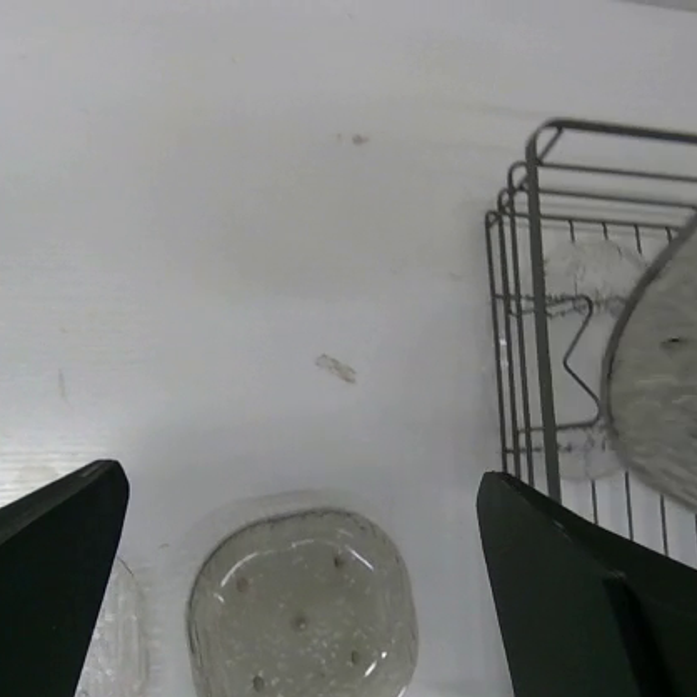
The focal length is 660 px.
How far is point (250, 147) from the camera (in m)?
0.443
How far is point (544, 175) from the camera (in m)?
0.505
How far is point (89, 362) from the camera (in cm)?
40.0
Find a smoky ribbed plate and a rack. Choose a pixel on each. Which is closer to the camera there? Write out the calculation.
Smoky ribbed plate: pixel (300, 607), depth ≈ 41.9 cm
Rack: pixel (576, 190), depth ≈ 51.2 cm
Compare the depths: 41.9 < 51.2
Closer: smoky ribbed plate
